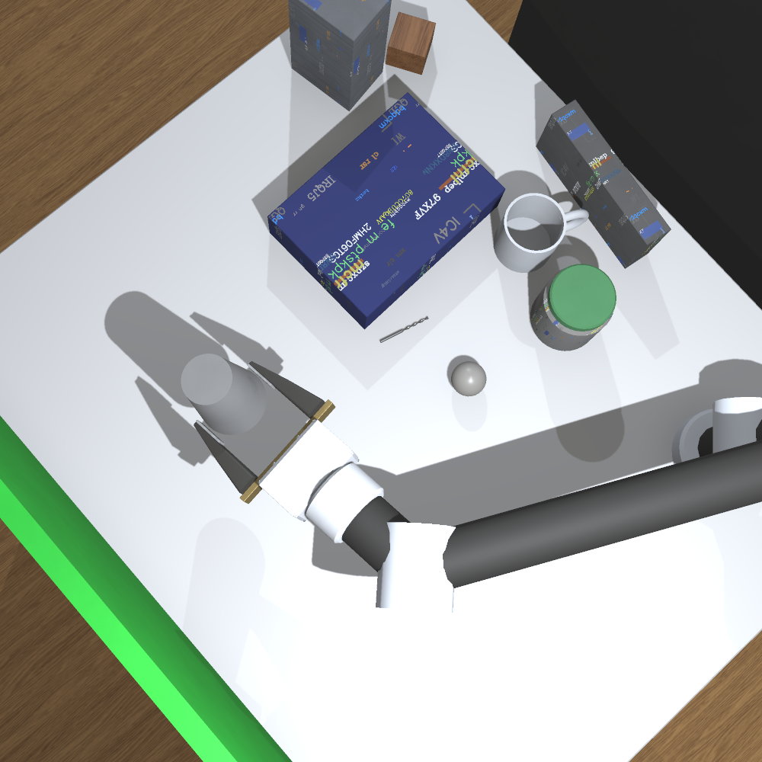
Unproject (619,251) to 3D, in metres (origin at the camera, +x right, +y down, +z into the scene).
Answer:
(0.278, -0.151, 1.286)

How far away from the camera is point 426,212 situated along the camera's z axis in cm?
124.1

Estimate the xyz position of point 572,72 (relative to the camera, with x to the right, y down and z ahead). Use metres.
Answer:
(0.348, -0.561, 2.005)

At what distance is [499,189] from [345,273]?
0.662ft

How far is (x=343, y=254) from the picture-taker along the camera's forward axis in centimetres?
122.6

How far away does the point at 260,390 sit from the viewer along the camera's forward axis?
3.657 feet

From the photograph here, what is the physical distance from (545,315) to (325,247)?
0.832ft

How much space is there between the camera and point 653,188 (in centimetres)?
206.4

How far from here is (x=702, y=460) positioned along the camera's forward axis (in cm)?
102.2

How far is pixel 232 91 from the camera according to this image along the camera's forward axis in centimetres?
131.8

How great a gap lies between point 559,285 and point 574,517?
0.29m

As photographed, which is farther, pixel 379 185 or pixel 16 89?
pixel 16 89

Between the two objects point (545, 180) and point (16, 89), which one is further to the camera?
point (16, 89)

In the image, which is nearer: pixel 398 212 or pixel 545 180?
pixel 398 212

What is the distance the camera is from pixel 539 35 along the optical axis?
6.589 feet

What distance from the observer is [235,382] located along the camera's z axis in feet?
3.43

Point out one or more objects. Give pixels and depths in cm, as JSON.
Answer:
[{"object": "jar", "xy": [573, 307], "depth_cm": 118.4}, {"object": "ball", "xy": [469, 379], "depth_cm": 122.8}]

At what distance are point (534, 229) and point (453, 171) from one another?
126mm
